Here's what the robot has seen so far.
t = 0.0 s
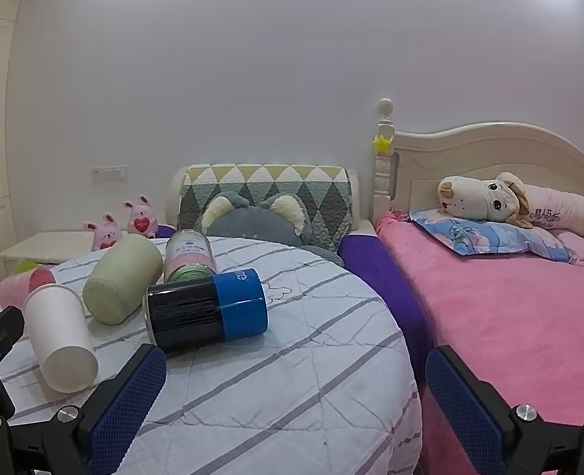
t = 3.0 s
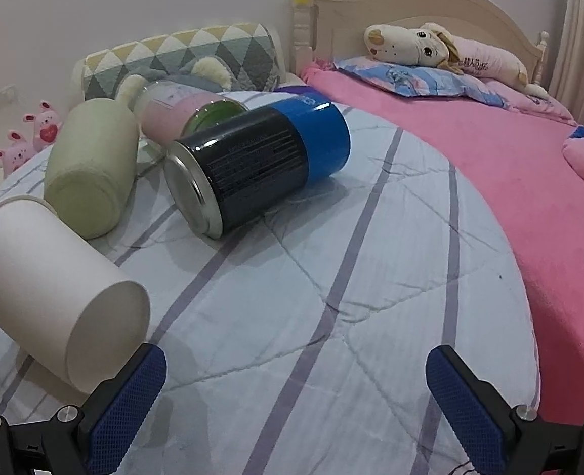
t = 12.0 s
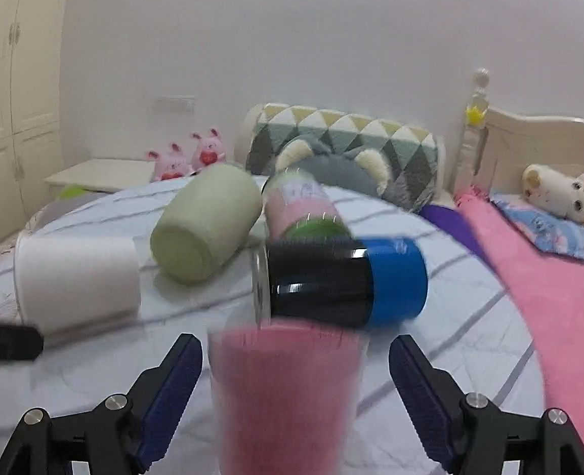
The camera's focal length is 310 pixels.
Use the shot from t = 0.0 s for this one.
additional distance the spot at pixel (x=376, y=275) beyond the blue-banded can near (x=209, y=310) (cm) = 53.3
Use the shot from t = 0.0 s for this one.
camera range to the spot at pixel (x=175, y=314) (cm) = 25.0
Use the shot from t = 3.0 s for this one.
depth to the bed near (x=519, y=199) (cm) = 50.4
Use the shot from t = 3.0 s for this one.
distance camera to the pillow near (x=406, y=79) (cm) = 87.8
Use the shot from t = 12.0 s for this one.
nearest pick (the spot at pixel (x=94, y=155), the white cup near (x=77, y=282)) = white cup near (x=77, y=282)
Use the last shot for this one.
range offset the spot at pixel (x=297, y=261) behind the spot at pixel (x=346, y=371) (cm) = 8.6
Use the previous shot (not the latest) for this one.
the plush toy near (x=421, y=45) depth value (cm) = 95.9
